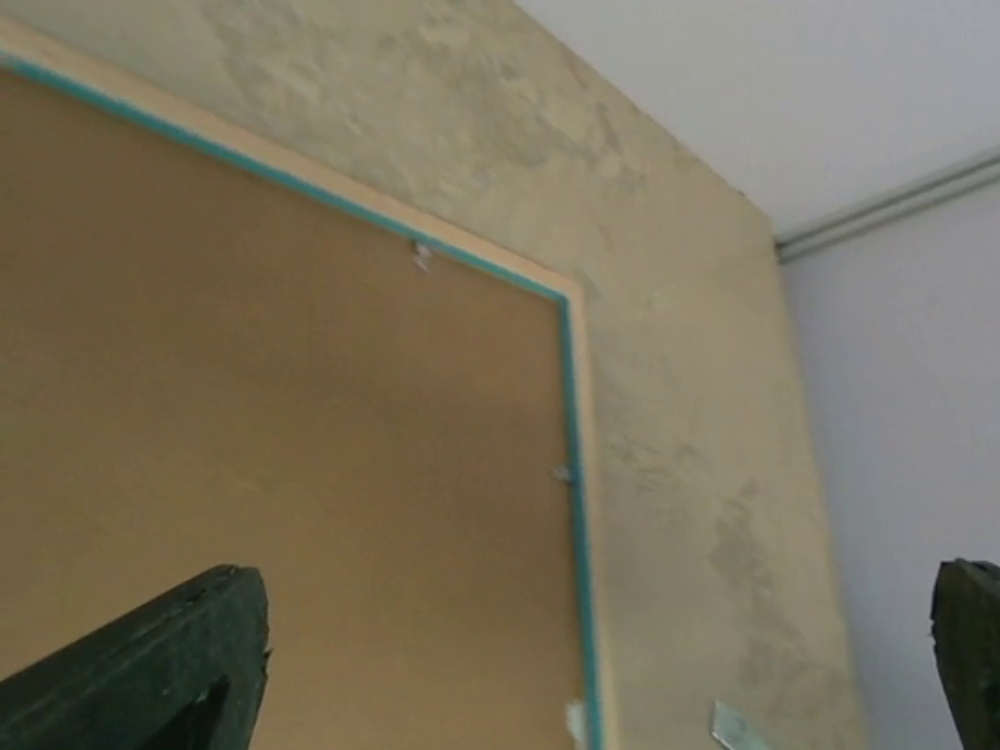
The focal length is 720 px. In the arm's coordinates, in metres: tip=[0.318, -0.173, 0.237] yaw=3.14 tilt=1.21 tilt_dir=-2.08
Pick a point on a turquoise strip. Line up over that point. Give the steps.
Turquoise strip: pixel (594, 727)
Spot straight below the gripper: (39, 690)
Gap right in the picture ≈ 0.263 m
Gap up in the picture ≈ -0.005 m
Picture right, in the arm's axes = (cos(yaw), sin(yaw)) = (cos(3.14), sin(3.14)) = (-1.000, 0.002)
Picture up, in the arm's axes = (-sin(yaw), cos(yaw)) = (-0.002, -1.000)
Move = gap right · picture right + gap up · picture up = 0.263 · (-1.000, 0.002) + (-0.005) · (-0.002, -1.000) = (-0.263, 0.006) m
Goal = tip + move = (0.318, -0.173) + (-0.263, 0.006) = (0.055, -0.167) m
Length of the move = √((-0.263)² + 0.006²) = 0.263 m
Lined up before the move (within 0.02 m)? 0.263 ≥ 0.02, so no
